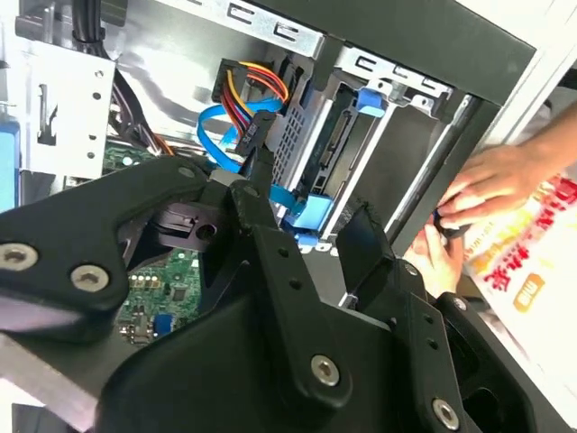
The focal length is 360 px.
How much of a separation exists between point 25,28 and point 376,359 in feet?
0.587

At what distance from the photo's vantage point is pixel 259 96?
313 mm

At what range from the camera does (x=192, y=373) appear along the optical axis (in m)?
0.059

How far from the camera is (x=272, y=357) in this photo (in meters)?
0.066

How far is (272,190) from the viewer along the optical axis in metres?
0.194

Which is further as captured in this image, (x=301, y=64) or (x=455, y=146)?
(x=301, y=64)

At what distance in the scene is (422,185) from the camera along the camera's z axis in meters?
0.250

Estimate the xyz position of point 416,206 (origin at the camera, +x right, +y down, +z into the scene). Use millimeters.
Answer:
(93, -6, 254)

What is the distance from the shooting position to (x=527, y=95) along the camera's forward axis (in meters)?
0.463

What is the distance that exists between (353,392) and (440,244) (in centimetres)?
46.8

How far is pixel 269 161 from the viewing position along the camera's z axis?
14.4 centimetres

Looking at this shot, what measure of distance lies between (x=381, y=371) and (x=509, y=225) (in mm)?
733

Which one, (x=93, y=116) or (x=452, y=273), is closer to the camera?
(x=93, y=116)

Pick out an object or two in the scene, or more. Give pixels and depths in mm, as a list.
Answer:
- cage [290,135]: 257 mm

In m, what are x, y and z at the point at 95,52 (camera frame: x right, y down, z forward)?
(-0.094, -0.079, 0.173)

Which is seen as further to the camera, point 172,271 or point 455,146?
point 172,271

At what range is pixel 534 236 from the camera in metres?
0.644

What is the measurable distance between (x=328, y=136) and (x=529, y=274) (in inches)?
23.73
